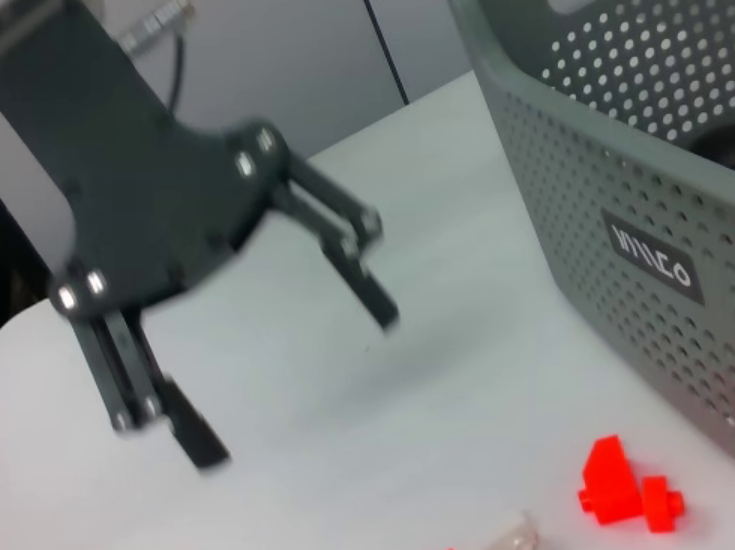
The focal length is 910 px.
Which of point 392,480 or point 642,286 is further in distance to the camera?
point 392,480

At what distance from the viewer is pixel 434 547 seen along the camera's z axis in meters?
0.401

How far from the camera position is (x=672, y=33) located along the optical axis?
0.493 metres

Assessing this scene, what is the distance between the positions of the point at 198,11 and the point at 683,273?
24.54 inches

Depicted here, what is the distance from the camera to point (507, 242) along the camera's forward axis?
0.563 m

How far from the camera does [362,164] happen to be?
0.734 meters

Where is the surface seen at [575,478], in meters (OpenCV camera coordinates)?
(0.090, 0.088, 0.400)

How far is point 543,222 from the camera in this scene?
44.1 centimetres

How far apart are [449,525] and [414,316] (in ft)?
0.518

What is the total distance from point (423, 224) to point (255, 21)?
0.338 metres

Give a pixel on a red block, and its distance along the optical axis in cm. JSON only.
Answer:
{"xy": [629, 493], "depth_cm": 36.8}

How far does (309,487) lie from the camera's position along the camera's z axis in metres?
0.461

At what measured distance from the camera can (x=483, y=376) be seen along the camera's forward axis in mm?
474

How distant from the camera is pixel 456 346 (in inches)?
19.75

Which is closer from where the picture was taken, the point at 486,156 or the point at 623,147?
the point at 623,147

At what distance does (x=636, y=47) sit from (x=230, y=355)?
1.004 feet

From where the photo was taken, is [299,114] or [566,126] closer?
[566,126]

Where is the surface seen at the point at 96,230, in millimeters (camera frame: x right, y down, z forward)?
(-103, -17, 345)

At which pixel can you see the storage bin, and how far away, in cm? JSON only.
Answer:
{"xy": [705, 186], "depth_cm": 25.9}
